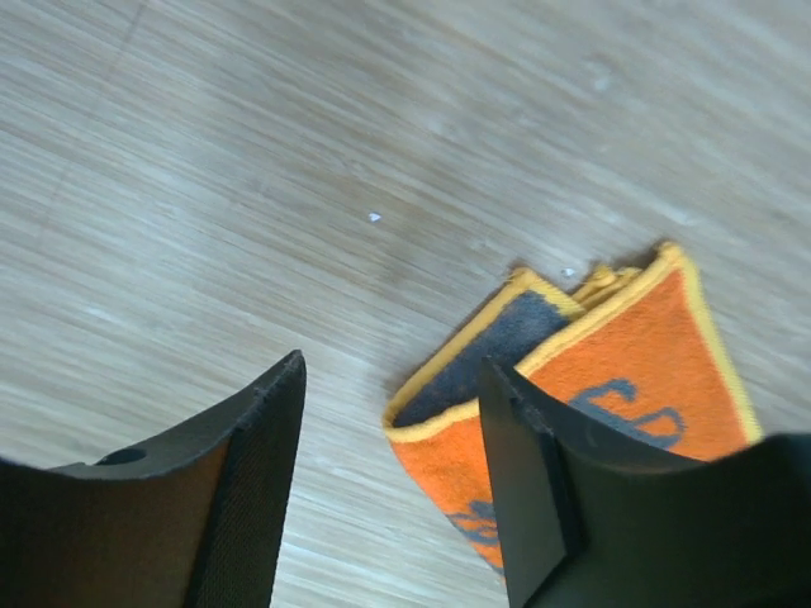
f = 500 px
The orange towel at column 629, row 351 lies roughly 4.3 inches from the fingertips.
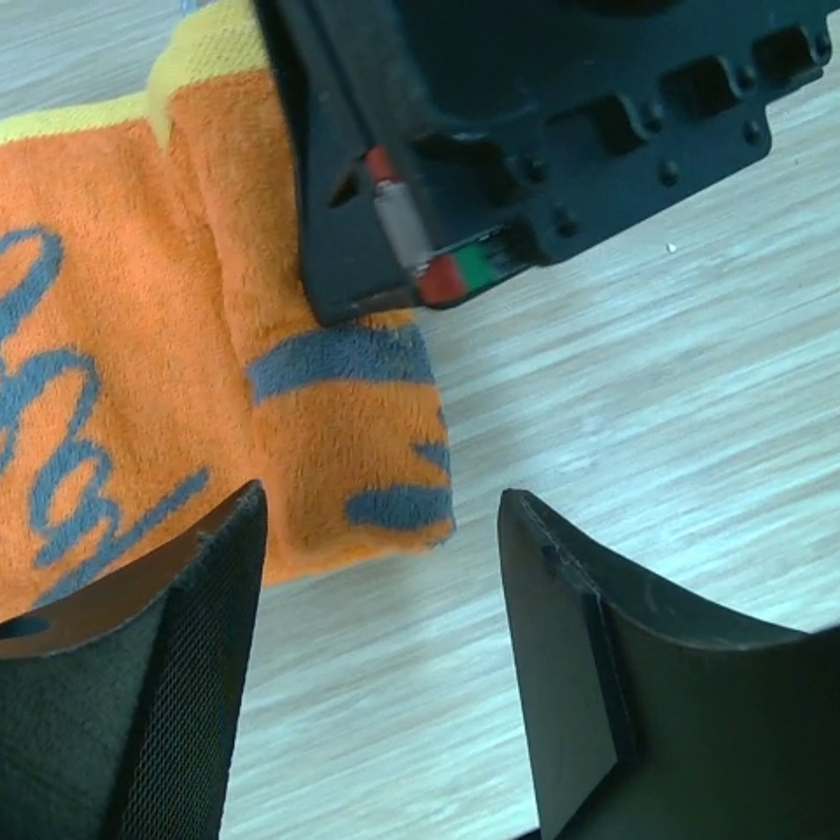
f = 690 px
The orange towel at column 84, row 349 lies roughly 3.7 inches from the fingertips.
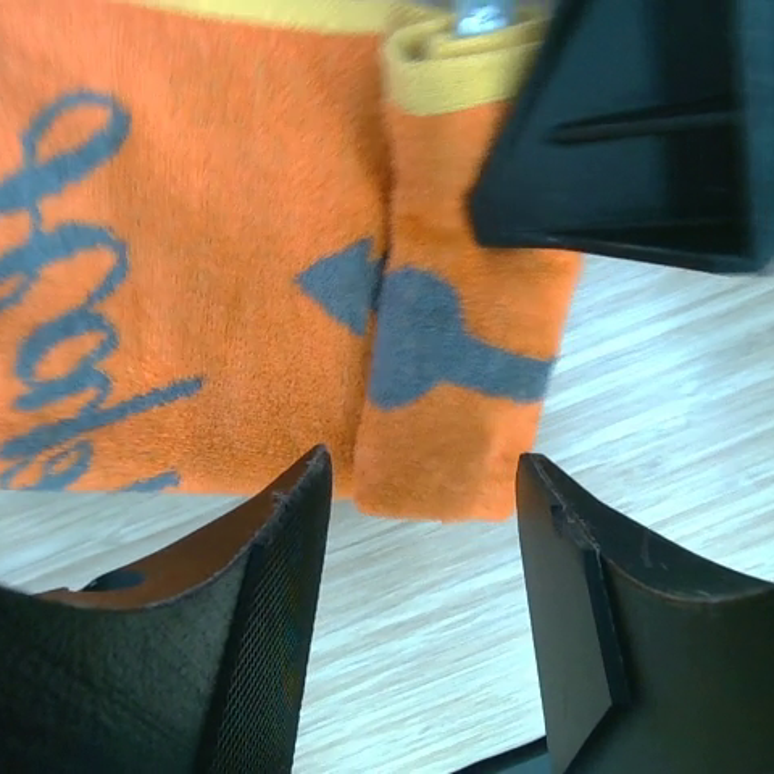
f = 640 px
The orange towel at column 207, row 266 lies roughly 3.3 inches from the fingertips.
